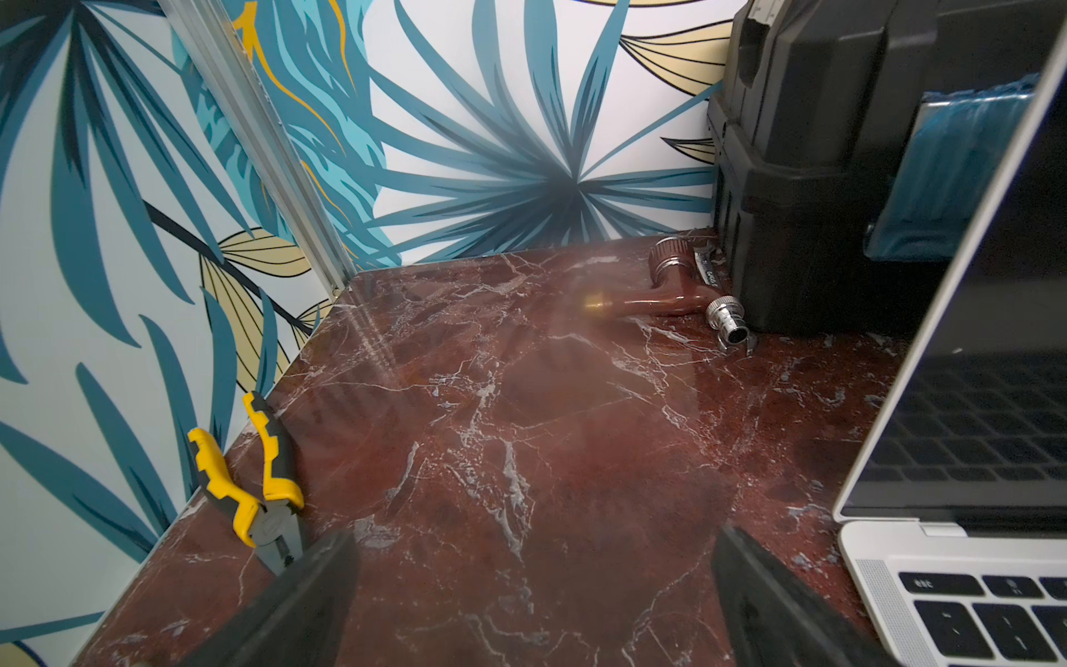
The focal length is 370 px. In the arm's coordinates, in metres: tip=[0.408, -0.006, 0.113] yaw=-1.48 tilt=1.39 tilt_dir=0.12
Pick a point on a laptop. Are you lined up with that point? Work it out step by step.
Laptop: pixel (950, 510)
Where the gripper would land if it went straight down: (563, 663)
Offset right in the picture ≈ 0.173 m
Offset up in the picture ≈ 0.038 m
Picture right, in the arm's axes = (cos(yaw), sin(yaw)) = (cos(-1.48), sin(-1.48)) = (0.091, -0.996)
Picture up, in the arm's axes = (-sin(yaw), cos(yaw)) = (0.996, 0.091)
Move = offset right × picture right + offset up × picture up = 0.173 × (0.091, -0.996) + 0.038 × (0.996, 0.091) = (0.054, -0.169) m
Goal = tip + move = (0.408, -0.006) + (0.054, -0.169) = (0.462, -0.175) m
Distance to move = √(0.054² + (-0.169)²) = 0.177 m
Lined up (within 0.02 m)? 0.177 ≥ 0.02, so no
